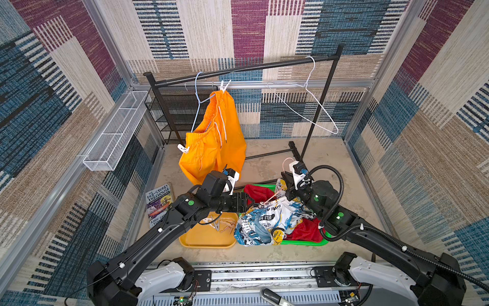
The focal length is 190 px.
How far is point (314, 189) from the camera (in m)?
0.554
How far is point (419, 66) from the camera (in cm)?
72.7
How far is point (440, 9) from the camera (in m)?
0.649
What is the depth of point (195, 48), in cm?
83.3
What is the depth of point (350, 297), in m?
0.714
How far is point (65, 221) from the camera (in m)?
0.604
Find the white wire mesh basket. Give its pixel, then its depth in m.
(106, 152), 0.721 m
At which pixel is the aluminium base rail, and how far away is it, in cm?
(299, 284), 74.2 cm
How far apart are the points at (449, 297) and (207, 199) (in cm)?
56.8
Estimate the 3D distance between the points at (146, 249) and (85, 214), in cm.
42.8
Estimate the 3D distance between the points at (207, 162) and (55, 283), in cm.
57.2
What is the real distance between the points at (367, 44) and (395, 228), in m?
0.827
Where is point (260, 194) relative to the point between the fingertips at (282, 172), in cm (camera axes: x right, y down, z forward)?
-7.4, 11.0, 13.9
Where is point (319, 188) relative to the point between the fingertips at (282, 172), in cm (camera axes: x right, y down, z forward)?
7.1, 3.3, -18.8
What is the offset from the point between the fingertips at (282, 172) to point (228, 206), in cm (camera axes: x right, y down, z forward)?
-19.7, 10.4, -11.2
